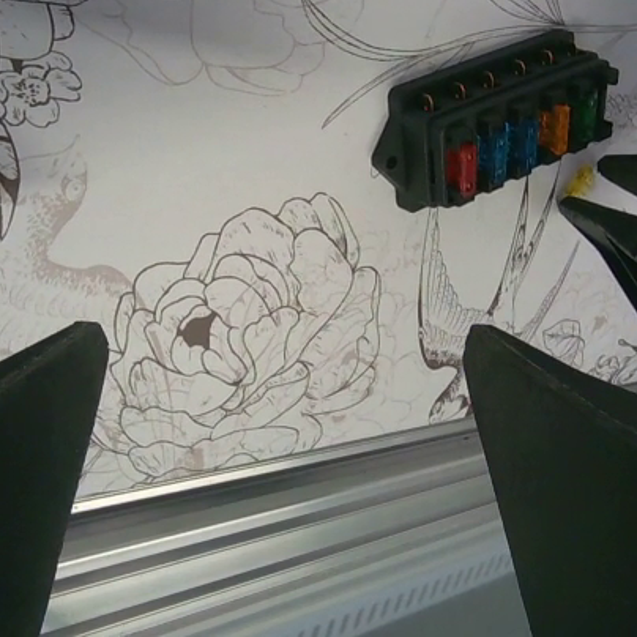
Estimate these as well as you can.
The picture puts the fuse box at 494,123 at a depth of 22 centimeters.
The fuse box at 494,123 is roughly 5 centimeters across.
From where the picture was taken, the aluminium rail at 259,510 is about 30 centimeters away.
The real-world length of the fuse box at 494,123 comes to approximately 11 centimeters.
